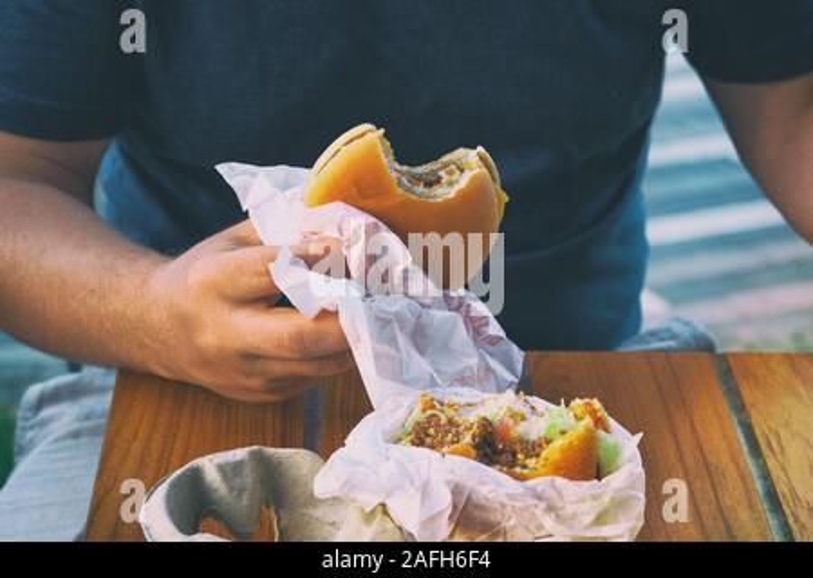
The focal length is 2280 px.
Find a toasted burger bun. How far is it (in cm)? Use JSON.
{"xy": [414, 194], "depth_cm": 125.7}
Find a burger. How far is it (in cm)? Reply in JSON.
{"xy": [519, 436], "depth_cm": 115.9}
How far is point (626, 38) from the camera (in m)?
1.57
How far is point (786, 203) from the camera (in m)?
1.59
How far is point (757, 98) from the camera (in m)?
1.63
